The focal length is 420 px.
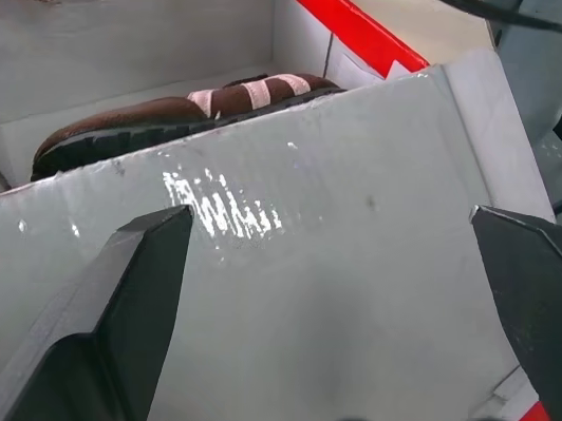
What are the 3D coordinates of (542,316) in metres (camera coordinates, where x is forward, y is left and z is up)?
(0.076, -0.049, -0.020)

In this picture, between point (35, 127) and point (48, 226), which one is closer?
point (48, 226)

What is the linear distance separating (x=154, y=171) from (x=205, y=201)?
0.061 feet

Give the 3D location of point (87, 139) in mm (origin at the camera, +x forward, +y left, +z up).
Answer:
(152, 70, 26)

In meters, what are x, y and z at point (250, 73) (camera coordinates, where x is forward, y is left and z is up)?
(0.328, 0.024, 0.109)

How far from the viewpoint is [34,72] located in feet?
0.823

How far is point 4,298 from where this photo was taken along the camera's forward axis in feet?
0.381

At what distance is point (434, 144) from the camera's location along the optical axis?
17.4 centimetres

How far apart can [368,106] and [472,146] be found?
0.173ft

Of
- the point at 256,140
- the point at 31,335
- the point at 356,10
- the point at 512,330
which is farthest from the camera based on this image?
the point at 356,10

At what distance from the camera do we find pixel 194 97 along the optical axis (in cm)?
16.2

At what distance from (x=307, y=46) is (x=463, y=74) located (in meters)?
0.128

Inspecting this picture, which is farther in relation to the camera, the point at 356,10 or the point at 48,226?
the point at 356,10

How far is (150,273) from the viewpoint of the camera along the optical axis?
79 millimetres

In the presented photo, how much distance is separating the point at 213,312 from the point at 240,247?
0.023m

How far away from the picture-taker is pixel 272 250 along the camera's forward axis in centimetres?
14.4

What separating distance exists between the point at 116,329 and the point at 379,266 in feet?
0.361

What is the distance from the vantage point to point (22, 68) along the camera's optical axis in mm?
246

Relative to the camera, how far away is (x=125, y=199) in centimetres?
13.1

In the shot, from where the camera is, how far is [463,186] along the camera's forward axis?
175 mm

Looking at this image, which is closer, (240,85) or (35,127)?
(240,85)

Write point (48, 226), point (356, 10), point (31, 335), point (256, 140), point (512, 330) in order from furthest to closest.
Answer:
1. point (356, 10)
2. point (256, 140)
3. point (48, 226)
4. point (512, 330)
5. point (31, 335)
